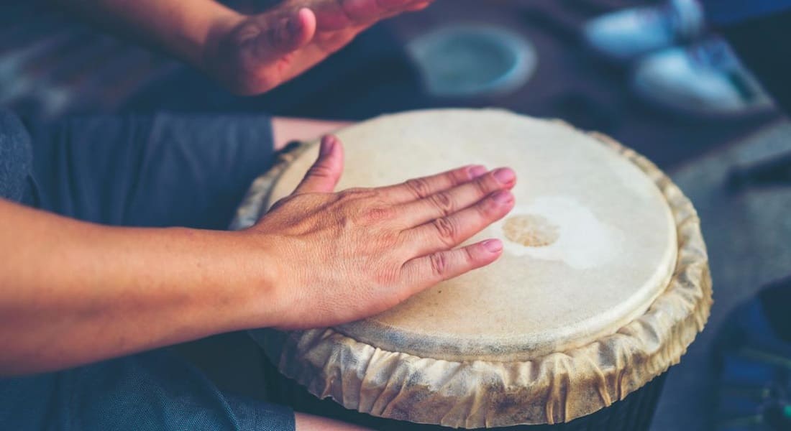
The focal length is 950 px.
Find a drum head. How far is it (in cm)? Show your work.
Location: (548, 236)
Endpoints: (285, 170), (669, 281)
Size in pixels = √((669 - 285)² + (281 - 170)²) = 400 px
Real size ≈ 29.5 cm
Distance = focal length · real size / size in pixels = 950 · 29.5 / 400 = 70.1 cm
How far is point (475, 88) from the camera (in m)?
1.49
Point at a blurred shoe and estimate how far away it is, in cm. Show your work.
Location: (700, 81)
Endpoints: (633, 72), (768, 95)
Size in pixels = √((768 - 633)² + (95 - 72)²) = 137 px
Real size ≈ 20.3 cm
Distance = focal length · real size / size in pixels = 950 · 20.3 / 137 = 140.8 cm
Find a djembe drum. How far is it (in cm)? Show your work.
Location: (519, 307)
Endpoints: (254, 331), (705, 256)
Size in pixels = √((705 - 254)² + (331 - 256)²) = 457 px
Real size ≈ 32.2 cm
Distance = focal length · real size / size in pixels = 950 · 32.2 / 457 = 66.9 cm
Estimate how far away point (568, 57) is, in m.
1.62
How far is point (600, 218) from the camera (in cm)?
71.8
